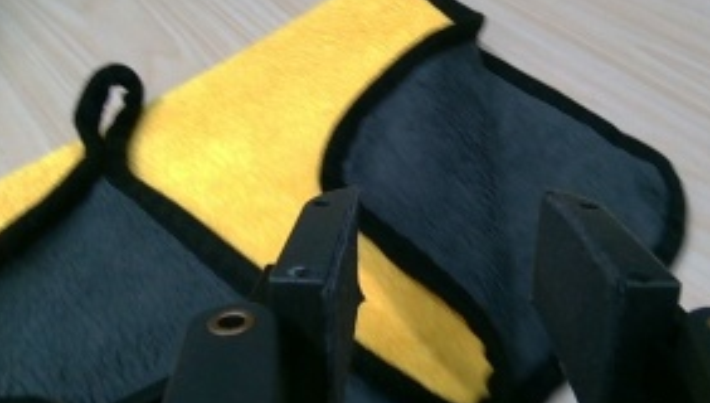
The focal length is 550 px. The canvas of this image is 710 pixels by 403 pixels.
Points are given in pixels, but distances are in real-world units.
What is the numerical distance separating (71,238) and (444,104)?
14.4 centimetres

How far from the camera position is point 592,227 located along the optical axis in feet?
0.269

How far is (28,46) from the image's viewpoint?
0.949 ft

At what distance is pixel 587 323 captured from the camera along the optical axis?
7.6cm

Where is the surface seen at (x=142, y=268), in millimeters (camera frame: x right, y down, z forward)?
(-71, 22, 189)

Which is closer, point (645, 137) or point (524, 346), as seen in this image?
point (524, 346)

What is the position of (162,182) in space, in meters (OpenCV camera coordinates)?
(-0.073, -0.007, 0.216)

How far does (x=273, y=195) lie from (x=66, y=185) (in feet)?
0.243

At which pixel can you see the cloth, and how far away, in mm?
(242, 142), 224 mm

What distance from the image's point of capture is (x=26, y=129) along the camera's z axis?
9.97 inches

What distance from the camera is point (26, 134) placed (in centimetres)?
25.1

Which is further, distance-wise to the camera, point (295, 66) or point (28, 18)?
point (28, 18)

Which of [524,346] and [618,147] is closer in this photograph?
[524,346]

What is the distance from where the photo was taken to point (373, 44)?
247 millimetres

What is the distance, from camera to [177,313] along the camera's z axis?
17.8cm

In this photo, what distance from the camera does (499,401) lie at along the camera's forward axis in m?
0.159

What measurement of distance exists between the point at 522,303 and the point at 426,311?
1.25 inches

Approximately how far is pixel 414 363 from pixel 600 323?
0.101 meters
